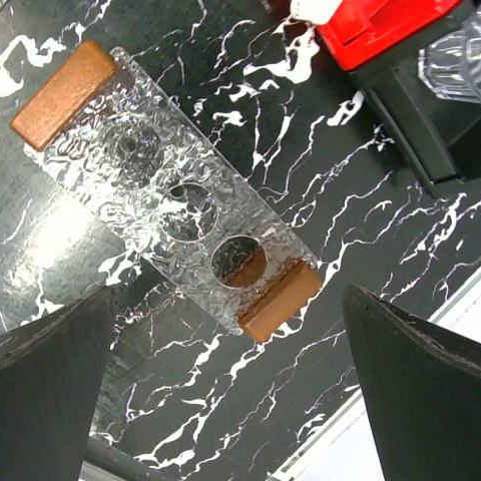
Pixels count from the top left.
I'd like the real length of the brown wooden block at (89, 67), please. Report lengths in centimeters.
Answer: 6 centimeters
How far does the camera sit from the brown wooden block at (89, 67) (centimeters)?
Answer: 19 centimeters
